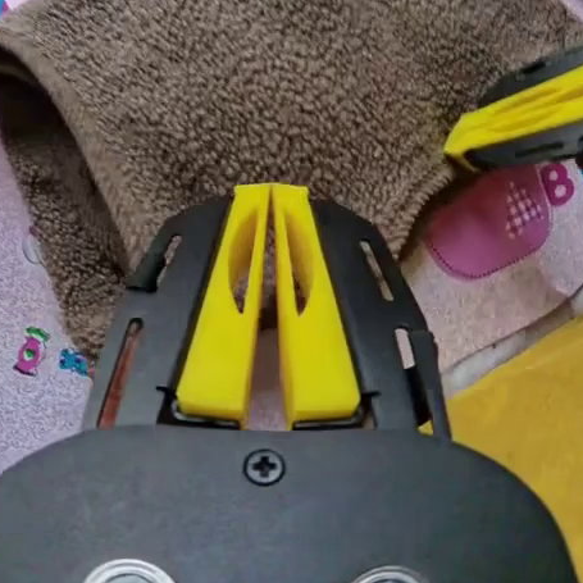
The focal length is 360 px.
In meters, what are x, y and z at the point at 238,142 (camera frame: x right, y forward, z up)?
(-0.032, 0.208, 0.091)

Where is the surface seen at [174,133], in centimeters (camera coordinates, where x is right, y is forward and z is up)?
(-7.5, 20.8, 10.0)

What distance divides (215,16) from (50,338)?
0.289 meters

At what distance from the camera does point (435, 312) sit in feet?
0.929

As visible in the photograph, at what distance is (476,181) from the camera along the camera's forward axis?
10.76 inches

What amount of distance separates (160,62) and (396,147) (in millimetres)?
179

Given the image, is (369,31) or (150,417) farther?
(369,31)

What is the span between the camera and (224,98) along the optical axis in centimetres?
20.5

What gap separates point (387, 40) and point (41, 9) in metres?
0.292

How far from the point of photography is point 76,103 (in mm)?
201

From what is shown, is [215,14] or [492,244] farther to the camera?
[492,244]

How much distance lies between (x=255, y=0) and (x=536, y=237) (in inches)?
12.24

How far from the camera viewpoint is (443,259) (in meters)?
0.282

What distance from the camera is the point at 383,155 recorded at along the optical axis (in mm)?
226

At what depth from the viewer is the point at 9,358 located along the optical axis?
0.259 m

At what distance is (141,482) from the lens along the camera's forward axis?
0.173ft

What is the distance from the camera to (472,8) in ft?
0.721

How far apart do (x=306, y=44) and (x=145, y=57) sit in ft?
0.393

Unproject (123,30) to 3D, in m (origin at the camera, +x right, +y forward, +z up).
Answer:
(-0.128, 0.204, 0.193)

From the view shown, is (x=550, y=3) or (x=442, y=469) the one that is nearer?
(x=442, y=469)

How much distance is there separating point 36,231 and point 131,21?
0.184 metres
